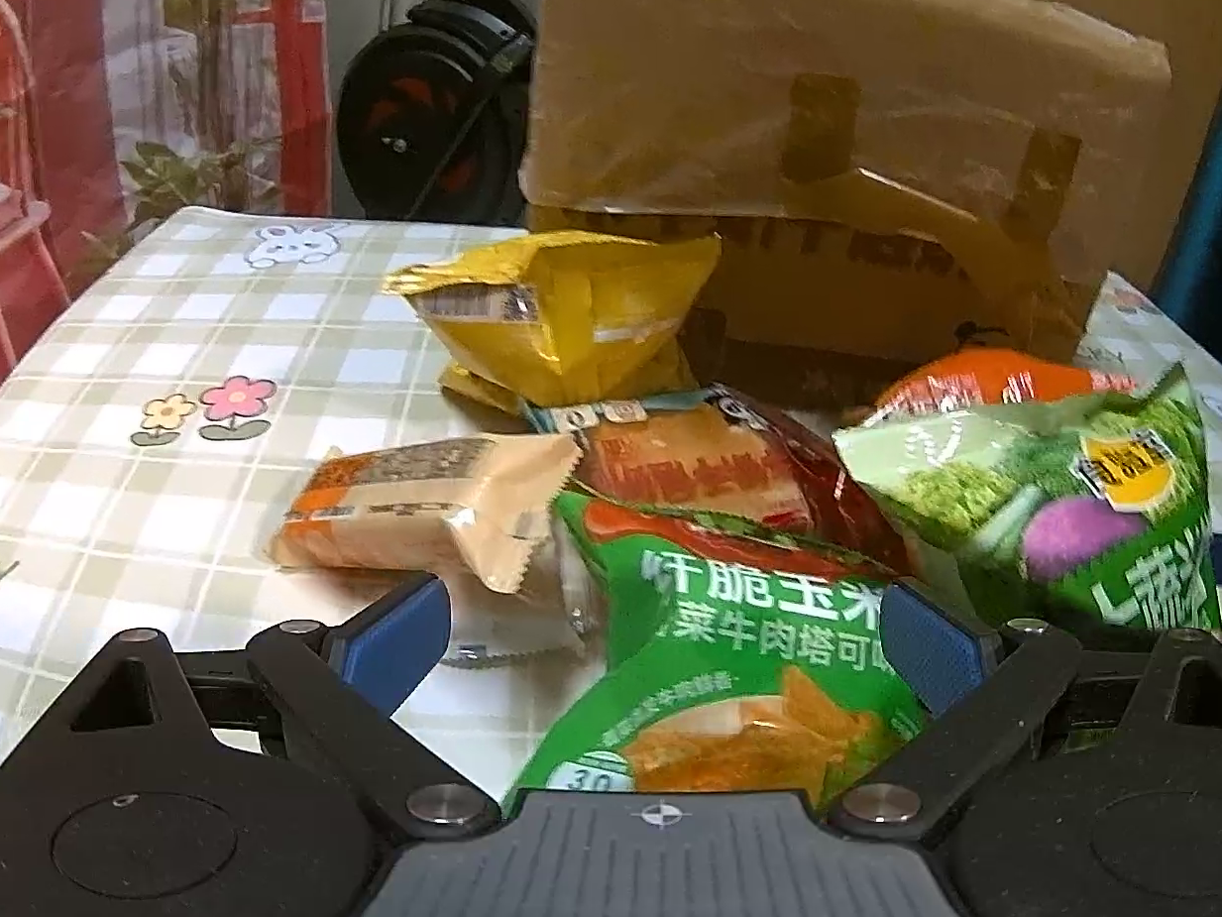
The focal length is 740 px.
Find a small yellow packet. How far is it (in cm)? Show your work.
Pixel: (555, 318)
Opposite edges: (552, 232), (552, 405)
Span in pixels = 405 − 232 = 173 px
True span ≈ 6.3 cm
Depth = focal length × true span ÷ span in pixels = 740 × 6.3 ÷ 173 = 26.9 cm
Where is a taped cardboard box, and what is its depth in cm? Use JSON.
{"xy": [913, 153], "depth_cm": 27.6}
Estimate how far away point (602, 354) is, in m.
0.268
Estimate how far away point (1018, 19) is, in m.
0.242
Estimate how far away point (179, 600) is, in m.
0.211
